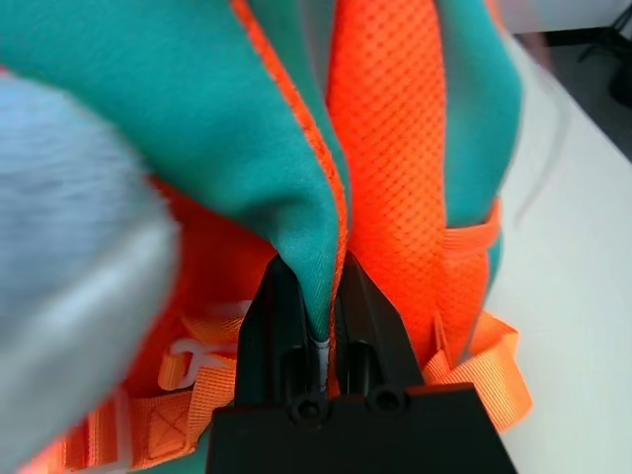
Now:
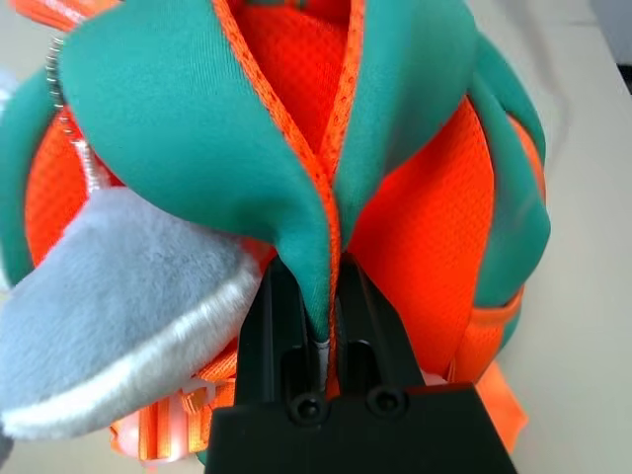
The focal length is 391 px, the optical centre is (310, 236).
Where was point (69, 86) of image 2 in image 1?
out of view
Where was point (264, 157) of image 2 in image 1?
moved
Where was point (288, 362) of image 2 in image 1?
on the gripper
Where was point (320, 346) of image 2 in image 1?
moved
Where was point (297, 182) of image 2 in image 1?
moved
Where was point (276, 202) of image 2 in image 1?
moved
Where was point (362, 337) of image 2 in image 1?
on the gripper
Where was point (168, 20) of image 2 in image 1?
out of view
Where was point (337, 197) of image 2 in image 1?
moved
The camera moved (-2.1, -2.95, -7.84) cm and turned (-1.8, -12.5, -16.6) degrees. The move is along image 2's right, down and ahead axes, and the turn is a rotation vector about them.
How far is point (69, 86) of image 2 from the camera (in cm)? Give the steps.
Same point in image 1: out of view, so can't triangulate
Depth by eye ≈ 8.8 cm
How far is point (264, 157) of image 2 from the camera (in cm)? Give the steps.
Same point in image 1: it moved, so can't triangulate
Depth by eye ≈ 9.0 cm
